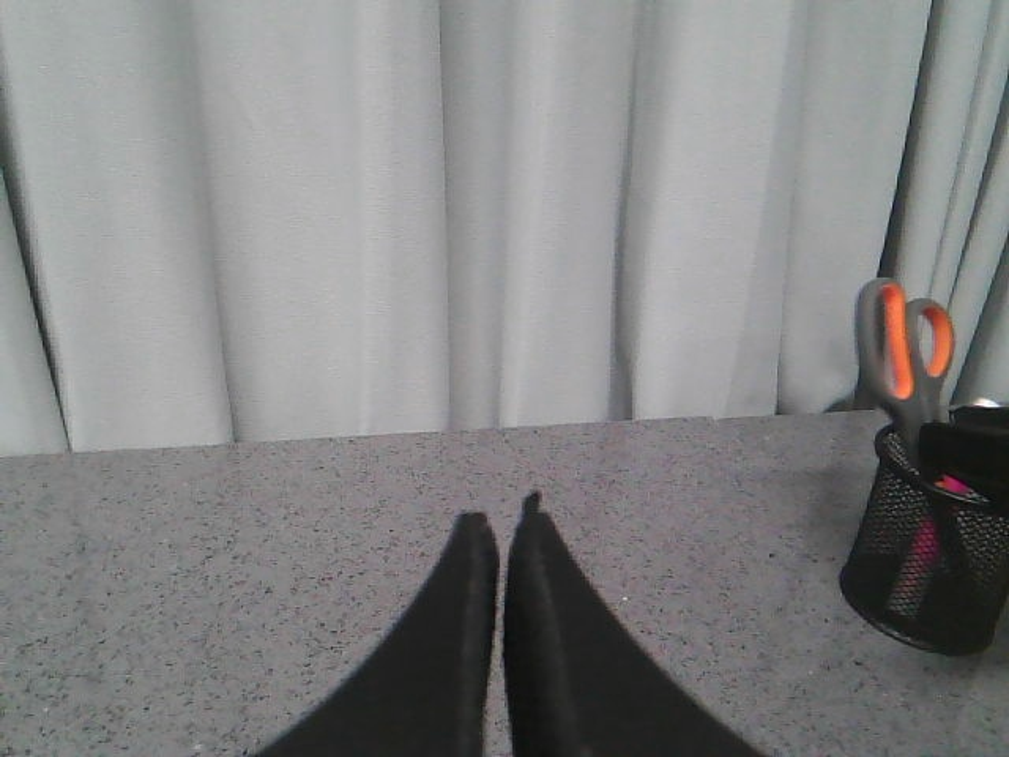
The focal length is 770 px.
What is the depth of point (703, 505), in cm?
52.8
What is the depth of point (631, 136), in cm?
56.9
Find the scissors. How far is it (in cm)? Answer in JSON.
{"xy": [902, 382], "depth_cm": 40.7}
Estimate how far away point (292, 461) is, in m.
0.54
